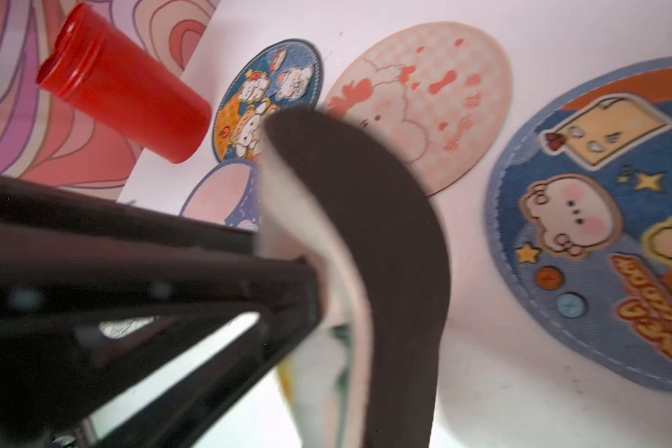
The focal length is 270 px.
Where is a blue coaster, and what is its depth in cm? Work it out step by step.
Position in the image: (615, 203)
Endpoints: (614, 71), (614, 370)
Apparent size = 370 − 71 = 299 px
Actual size ≈ 17.9 cm
Depth = focal length × actual size / apparent size = 270 × 17.9 / 299 = 16.2 cm
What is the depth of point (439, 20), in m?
0.266
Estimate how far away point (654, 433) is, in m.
0.133
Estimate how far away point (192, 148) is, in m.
0.401
